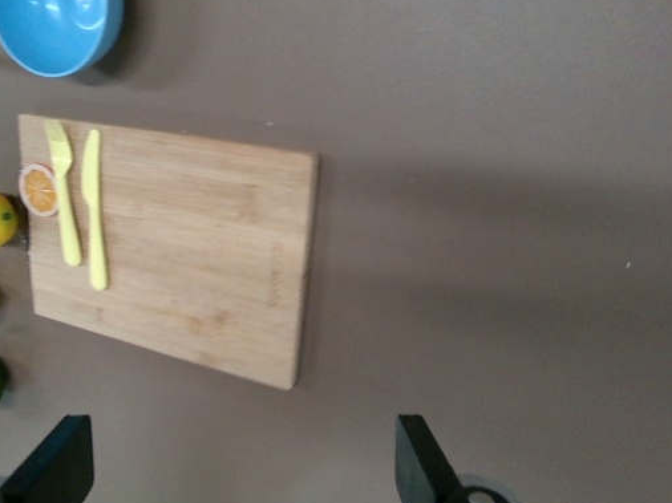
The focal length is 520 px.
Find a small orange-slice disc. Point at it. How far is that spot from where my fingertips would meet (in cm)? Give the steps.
Where the fingertips would meet: pixel (245, 425), depth: about 16.4 cm
Small orange-slice disc: pixel (39, 198), depth: about 55.7 cm
Forward = object depth - fingertip depth = 55.7 - 16.4 = 39.3 cm
Right of the fingertips: about -24.9 cm
Down from the fingertips: about -9.8 cm
Distance = sqrt(forward^2 + right^2 + down^2) = sqrt(39.3^2 + (-24.9)^2 + (-9.8)^2) = 47.5 cm
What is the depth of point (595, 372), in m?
0.416
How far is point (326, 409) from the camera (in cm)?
51.8
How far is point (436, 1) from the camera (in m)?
0.385
